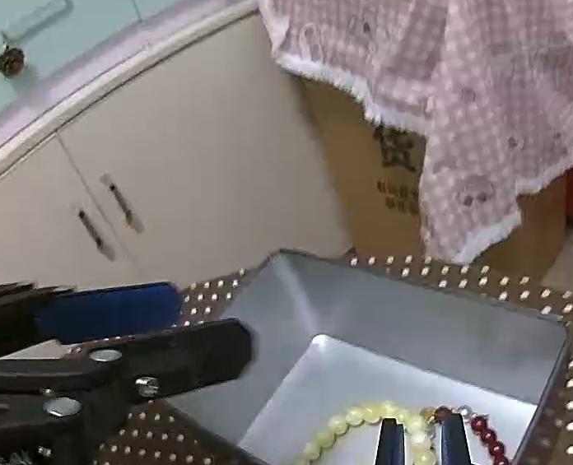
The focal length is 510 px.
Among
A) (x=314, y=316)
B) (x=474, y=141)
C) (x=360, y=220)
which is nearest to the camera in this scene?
(x=314, y=316)

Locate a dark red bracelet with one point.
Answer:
[491, 435]

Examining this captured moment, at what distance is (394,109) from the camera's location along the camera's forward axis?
782 millimetres

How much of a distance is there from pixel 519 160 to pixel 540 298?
2.031 ft

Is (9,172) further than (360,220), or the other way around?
(360,220)

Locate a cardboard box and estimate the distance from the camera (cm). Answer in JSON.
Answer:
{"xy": [384, 180], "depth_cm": 106.0}

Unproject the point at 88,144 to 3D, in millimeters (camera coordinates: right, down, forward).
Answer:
(-341, -156, 816)

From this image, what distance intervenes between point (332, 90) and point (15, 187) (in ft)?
2.039

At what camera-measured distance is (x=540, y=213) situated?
103.6 centimetres

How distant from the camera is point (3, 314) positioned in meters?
0.162

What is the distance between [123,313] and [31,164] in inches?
27.27

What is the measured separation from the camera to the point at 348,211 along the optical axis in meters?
1.242

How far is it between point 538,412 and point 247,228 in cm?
97.2

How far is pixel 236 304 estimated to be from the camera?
0.231 metres

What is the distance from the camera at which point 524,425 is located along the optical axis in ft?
0.631

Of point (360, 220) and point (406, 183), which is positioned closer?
point (406, 183)

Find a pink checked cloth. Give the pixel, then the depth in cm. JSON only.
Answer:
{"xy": [467, 40], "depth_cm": 65.8}

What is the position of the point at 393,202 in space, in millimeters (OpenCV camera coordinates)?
(227, -65, 1084)

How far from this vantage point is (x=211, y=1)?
0.997 metres

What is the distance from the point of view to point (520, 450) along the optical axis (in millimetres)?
127
